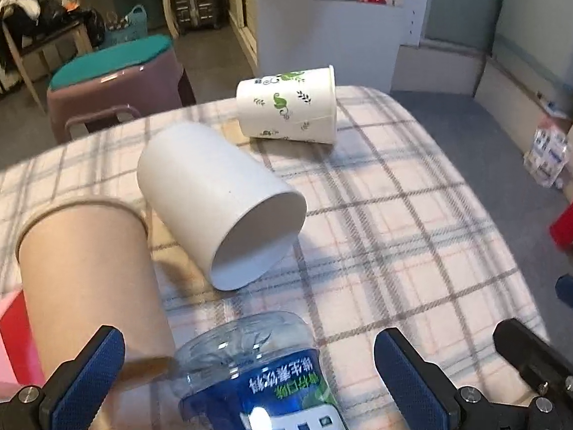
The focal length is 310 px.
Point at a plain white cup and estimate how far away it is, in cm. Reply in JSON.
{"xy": [220, 200], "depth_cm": 15.0}
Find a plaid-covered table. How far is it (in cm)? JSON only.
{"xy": [385, 225], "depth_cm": 21.4}
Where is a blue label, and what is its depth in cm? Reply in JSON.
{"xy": [275, 425], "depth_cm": 9.6}
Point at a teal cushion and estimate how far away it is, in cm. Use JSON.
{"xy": [113, 61], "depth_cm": 56.3}
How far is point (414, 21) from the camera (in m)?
0.917
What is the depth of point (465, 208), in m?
0.216
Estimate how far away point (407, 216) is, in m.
0.217
